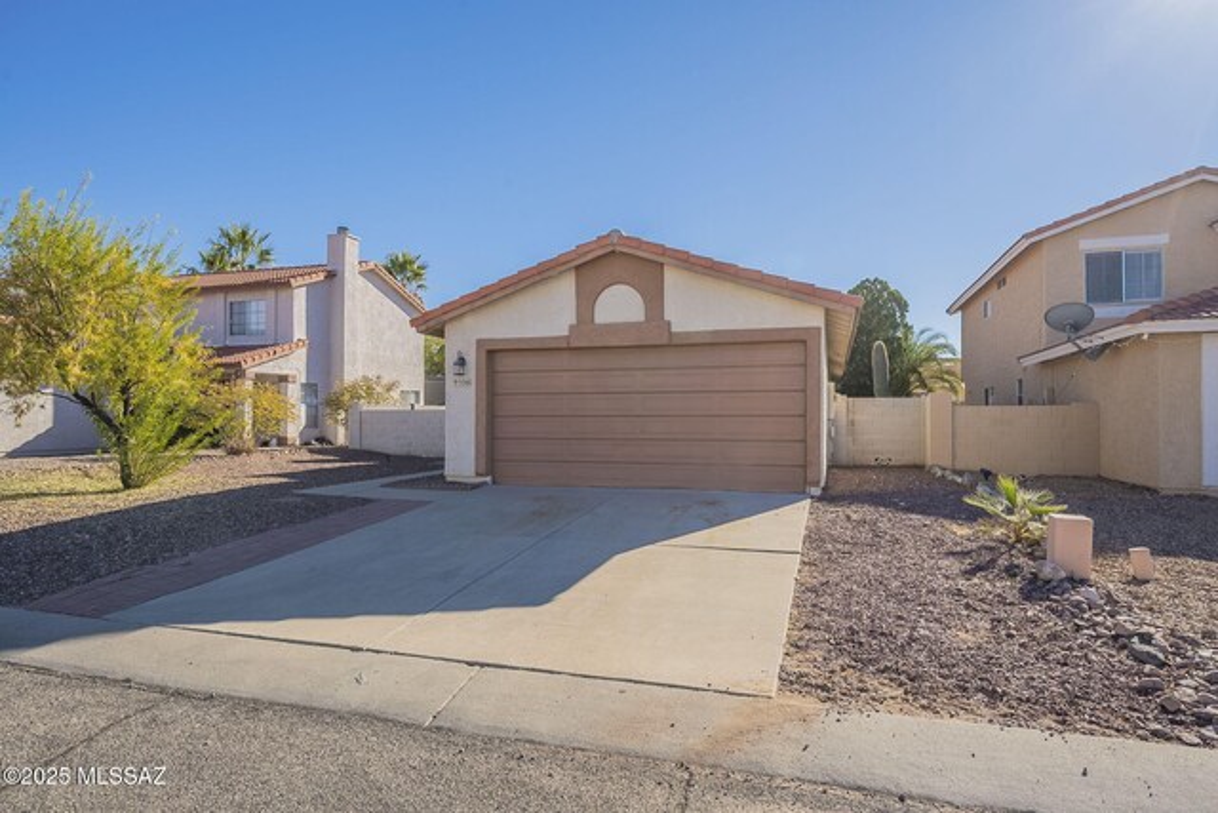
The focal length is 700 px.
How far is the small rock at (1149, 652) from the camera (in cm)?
417.0
